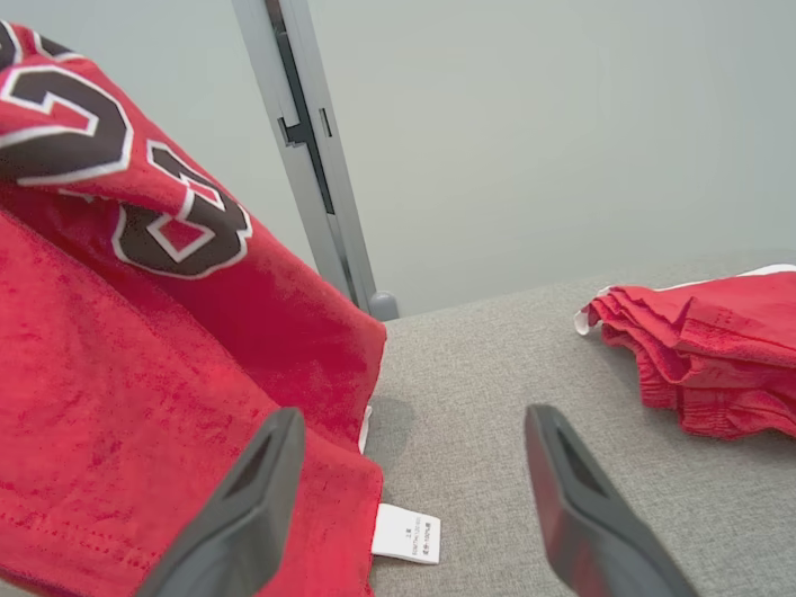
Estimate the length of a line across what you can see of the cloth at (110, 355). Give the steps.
True span ≈ 15.1 cm
Edges: (15, 582), (193, 162)
Apparent span = √((193 - 15)² + (582 - 162)²) = 456 px
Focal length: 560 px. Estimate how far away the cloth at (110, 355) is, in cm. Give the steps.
Distance from the camera = focal length · true span / apparent span = 560 · 15.1 / 456 = 18.5 cm
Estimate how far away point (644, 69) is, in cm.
69.1
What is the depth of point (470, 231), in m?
0.795
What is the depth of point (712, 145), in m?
0.741
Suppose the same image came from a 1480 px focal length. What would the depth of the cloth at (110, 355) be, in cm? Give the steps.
Distance from the camera = focal length · true span / apparent span = 1480 · 15.1 / 456 = 49.0 cm
